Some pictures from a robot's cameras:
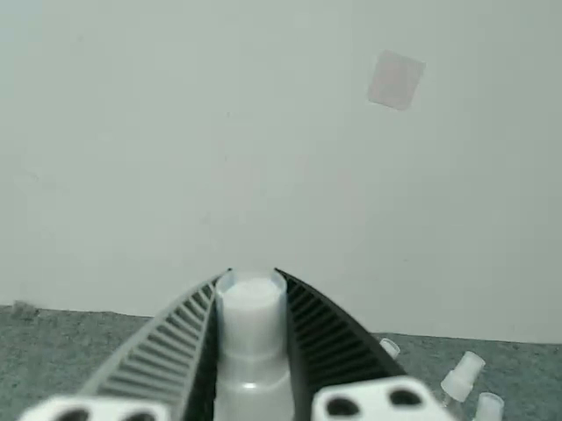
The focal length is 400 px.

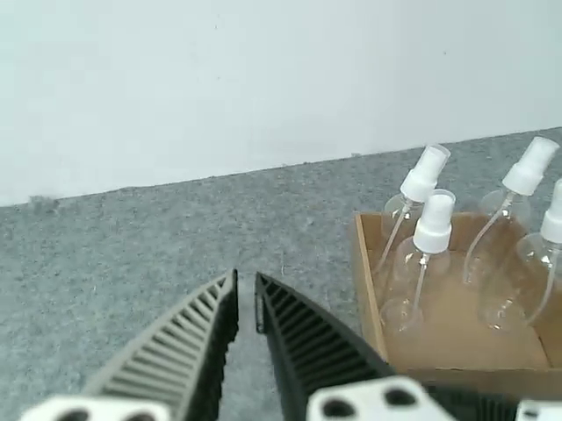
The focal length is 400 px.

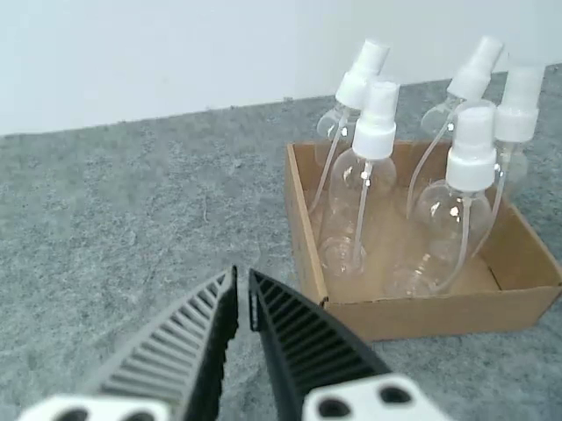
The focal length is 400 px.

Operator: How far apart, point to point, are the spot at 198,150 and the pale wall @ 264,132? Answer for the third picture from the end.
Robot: 3 inches
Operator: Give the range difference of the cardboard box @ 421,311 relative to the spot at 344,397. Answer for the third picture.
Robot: 6 inches
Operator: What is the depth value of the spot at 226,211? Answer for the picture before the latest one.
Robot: 18 inches
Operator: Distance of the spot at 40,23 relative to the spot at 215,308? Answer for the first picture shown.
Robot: 16 inches
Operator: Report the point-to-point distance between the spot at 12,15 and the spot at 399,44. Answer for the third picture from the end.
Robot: 16 inches
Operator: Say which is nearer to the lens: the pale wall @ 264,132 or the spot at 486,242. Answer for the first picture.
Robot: the pale wall @ 264,132
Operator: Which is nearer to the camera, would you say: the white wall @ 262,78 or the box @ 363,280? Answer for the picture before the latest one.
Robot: the box
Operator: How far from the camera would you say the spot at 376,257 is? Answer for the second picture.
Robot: 16 inches
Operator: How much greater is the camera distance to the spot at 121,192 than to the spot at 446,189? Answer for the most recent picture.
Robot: 5 inches
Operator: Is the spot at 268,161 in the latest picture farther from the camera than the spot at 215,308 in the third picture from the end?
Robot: yes
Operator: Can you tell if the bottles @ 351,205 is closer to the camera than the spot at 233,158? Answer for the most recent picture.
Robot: yes
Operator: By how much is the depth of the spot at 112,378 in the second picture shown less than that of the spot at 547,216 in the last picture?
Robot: 11 inches
